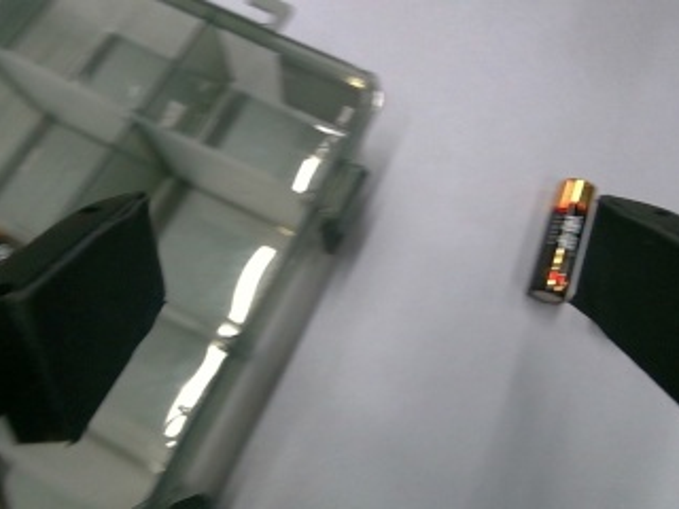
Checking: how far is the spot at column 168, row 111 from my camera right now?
16.1 cm
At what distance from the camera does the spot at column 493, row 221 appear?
18.6 cm
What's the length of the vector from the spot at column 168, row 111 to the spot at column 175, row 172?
2.7 cm
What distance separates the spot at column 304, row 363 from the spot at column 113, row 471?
7.2 cm
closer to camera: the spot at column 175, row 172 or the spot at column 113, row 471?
the spot at column 113, row 471
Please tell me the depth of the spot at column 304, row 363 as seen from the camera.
16.6 cm
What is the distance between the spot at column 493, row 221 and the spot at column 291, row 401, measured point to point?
10.5 cm
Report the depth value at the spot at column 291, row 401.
16.2 cm
